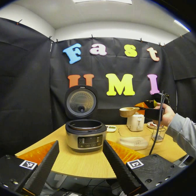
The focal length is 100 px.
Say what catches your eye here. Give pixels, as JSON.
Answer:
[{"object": "thinner strip light", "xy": [181, 25]}, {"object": "white wall", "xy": [107, 28]}]

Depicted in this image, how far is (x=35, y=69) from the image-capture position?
0.814 meters

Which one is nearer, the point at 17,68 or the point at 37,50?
the point at 17,68

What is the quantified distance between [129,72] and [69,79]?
0.758 meters

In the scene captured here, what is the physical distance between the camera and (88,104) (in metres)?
0.596

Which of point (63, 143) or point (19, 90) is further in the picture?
point (19, 90)

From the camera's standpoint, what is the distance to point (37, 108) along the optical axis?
0.834 m

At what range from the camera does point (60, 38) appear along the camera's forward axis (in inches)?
44.21

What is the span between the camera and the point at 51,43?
1014 mm

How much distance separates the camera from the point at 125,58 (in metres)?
1.119

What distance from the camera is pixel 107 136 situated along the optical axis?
0.647 metres

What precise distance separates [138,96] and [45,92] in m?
1.124

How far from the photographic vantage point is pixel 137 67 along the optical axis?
1.115m

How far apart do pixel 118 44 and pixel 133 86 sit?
2.391 ft

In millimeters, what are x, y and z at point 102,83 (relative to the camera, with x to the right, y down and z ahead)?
(57, -194, 1092)

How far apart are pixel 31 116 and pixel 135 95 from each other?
1220 mm

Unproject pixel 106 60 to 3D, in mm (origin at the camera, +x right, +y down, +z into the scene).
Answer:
(127, -554, 1115)

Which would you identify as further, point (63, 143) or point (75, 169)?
point (63, 143)
